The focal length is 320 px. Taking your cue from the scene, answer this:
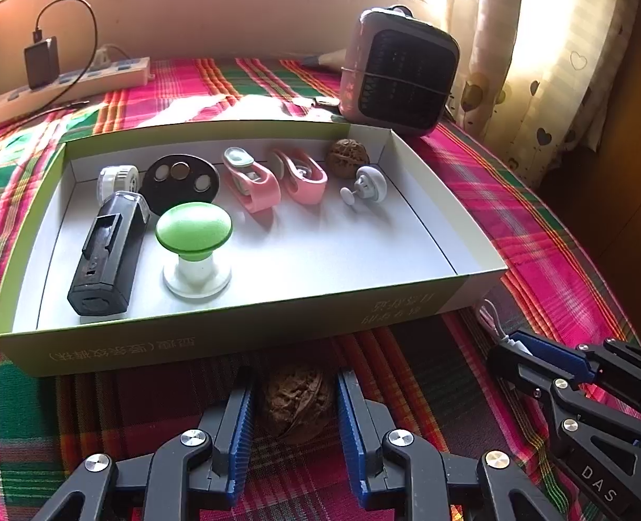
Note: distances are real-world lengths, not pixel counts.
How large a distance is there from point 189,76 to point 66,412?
42.2 centimetres

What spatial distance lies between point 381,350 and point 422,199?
0.121 m

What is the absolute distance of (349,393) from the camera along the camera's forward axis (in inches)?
3.88

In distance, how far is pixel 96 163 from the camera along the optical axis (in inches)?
6.82

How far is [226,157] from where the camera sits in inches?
7.35

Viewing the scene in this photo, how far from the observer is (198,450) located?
0.220ft

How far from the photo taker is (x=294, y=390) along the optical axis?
0.341 ft

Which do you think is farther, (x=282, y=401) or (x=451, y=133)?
(x=451, y=133)

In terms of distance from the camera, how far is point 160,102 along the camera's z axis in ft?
0.927

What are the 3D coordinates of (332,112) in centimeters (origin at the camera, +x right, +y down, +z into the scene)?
(1.6, -16.5, 33.3)

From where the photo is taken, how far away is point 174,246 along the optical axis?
0.119 m

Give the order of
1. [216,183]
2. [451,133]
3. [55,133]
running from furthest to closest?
[451,133] → [55,133] → [216,183]

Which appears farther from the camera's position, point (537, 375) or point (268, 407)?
point (537, 375)

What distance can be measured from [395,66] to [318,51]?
0.333 metres

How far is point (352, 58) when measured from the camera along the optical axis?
27.2cm

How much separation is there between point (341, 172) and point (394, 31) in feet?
0.549

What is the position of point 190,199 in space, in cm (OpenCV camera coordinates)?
(-7.2, -3.5, 16.8)

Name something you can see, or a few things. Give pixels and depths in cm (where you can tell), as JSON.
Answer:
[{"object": "box", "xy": [244, 326], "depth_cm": 11.2}, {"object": "plaid cloth", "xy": [8, 410]}]
